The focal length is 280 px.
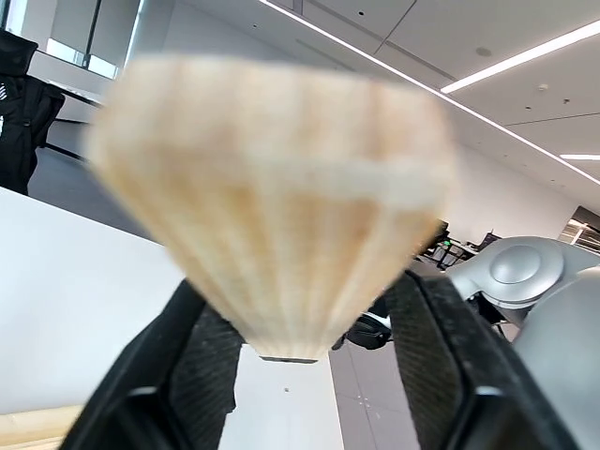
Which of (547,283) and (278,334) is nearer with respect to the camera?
(278,334)

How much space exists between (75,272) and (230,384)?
50.3 cm

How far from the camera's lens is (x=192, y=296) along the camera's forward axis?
6.5 centimetres

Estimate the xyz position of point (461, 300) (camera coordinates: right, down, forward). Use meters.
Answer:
(0.034, 0.013, 0.064)

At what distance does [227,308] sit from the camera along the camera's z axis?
0.213 ft

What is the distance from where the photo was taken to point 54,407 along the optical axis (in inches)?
10.41

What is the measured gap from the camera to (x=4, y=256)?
405 millimetres

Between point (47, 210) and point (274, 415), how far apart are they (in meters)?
0.585

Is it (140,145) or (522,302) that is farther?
(522,302)

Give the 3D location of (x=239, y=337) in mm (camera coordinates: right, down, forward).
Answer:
(-19, 26, 79)

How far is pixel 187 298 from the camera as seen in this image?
0.214 feet

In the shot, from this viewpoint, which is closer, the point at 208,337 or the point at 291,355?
the point at 208,337

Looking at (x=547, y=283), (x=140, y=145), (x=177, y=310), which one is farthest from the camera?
(x=547, y=283)

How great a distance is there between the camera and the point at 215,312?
6.6cm

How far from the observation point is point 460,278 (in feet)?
1.010

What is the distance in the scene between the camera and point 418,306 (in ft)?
0.218

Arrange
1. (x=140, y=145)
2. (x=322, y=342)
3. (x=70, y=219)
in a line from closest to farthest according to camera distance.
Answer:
(x=140, y=145), (x=322, y=342), (x=70, y=219)

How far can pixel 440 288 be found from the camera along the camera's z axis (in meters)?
0.067

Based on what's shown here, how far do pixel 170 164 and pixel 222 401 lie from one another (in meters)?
0.058

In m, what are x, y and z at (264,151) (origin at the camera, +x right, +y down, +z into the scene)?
(-0.006, -0.013, 0.039)

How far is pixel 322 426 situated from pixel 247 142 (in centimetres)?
43.0

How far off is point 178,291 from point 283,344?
35 millimetres
